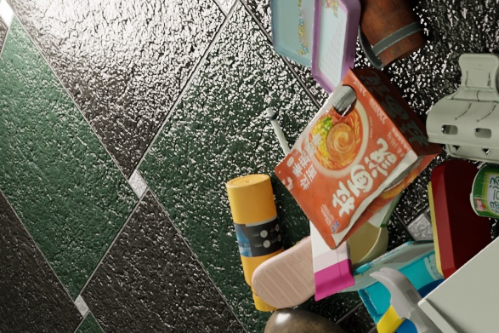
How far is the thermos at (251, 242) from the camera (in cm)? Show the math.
Edge pixels: (246, 175), (274, 310)
Real size across the view ≈ 24.1 cm
Apparent size = √((274 - 246)² + (310 - 175)²) = 138 px
Focal length ≈ 780 px
Depth = focal length × real size / apparent size = 780 × 24.1 / 138 = 136.2 cm
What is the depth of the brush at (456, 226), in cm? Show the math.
Edge pixels: (449, 159), (465, 263)
Real size across the view ≈ 13.9 cm
Apparent size = √((465 - 449)² + (263 - 159)²) = 105 px
Depth = focal length × real size / apparent size = 780 × 13.9 / 105 = 103.3 cm
